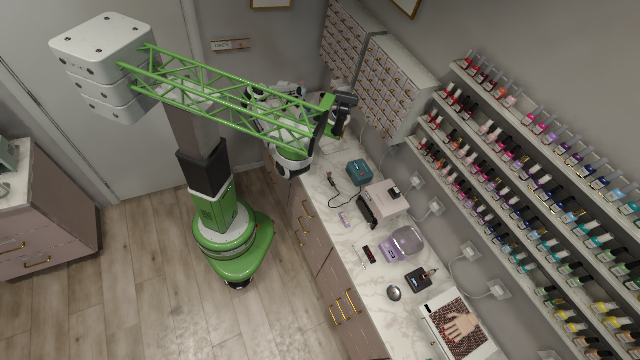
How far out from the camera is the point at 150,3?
4.248 ft

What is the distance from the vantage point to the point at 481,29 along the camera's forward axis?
1.00 m

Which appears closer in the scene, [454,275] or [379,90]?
[379,90]

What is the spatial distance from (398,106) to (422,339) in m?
1.10

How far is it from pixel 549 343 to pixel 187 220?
2.33m

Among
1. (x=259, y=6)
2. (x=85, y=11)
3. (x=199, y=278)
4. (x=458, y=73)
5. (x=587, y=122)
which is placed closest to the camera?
(x=587, y=122)

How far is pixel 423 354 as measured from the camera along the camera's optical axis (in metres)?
1.25

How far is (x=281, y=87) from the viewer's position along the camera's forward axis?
135.6cm

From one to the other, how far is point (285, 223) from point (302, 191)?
0.72 m

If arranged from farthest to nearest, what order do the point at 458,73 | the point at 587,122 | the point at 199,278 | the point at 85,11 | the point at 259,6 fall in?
1. the point at 199,278
2. the point at 259,6
3. the point at 85,11
4. the point at 458,73
5. the point at 587,122

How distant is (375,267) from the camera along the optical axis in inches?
56.77

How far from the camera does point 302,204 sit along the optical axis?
171.2 centimetres

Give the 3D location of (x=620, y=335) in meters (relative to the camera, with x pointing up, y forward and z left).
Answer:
(-0.472, 0.836, -0.912)

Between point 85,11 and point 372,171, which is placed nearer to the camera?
point 85,11

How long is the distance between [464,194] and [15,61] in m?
2.10

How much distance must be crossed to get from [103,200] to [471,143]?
8.362 ft

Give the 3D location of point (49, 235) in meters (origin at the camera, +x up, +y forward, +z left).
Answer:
(-0.319, 1.585, 1.557)

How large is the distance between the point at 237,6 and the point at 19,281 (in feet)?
7.41

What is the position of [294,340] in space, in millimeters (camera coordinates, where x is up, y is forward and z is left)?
(-1110, 1905, 176)

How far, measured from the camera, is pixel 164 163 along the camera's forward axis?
212.9 centimetres

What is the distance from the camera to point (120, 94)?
93.2 centimetres

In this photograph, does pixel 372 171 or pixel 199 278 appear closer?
pixel 372 171

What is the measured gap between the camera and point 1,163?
55.22 inches
